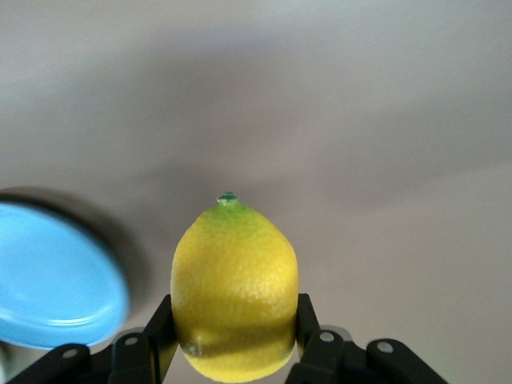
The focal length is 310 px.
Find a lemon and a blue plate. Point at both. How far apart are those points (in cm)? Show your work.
Lemon: at (235, 275), depth ~ 13.1 cm
Blue plate: at (65, 292), depth ~ 34.6 cm
Difference across the image ~ 22.2 cm
Depth difference = 34.6 - 13.1 = 21.5 cm
Total distance = sqrt(difference across the image**2 + depth difference**2) = sqrt(22.2**2 + 21.5**2) = 30.9 cm
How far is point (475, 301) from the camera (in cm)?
34.5
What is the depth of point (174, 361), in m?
0.414
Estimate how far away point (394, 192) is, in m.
0.283
